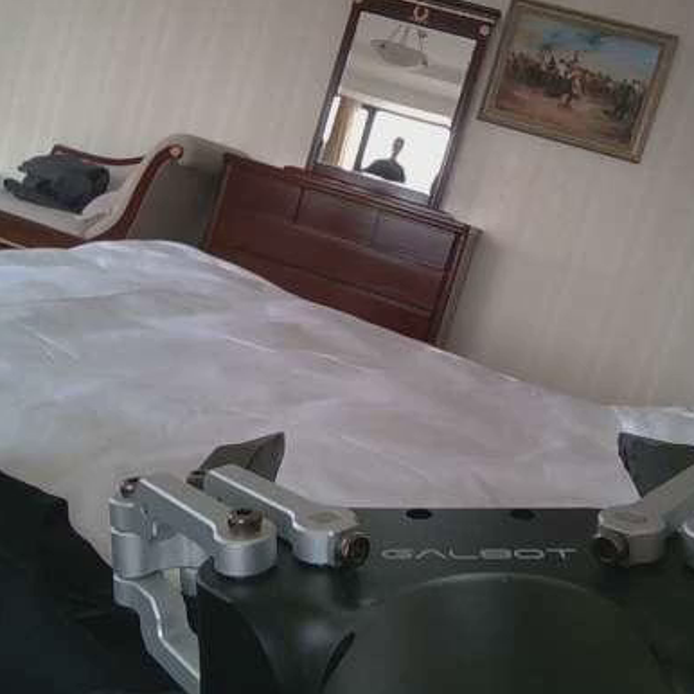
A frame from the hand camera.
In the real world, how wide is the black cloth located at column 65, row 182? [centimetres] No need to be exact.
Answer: The black cloth located at column 65, row 182: about 39 cm.
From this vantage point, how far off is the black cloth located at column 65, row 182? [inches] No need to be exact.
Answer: About 128 in.
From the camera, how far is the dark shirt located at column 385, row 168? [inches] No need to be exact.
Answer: I'd say 138 in.
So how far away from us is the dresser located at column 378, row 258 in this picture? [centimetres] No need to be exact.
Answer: Close to 307 cm.
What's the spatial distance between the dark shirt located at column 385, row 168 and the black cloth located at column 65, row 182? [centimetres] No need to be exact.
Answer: Close to 150 cm.
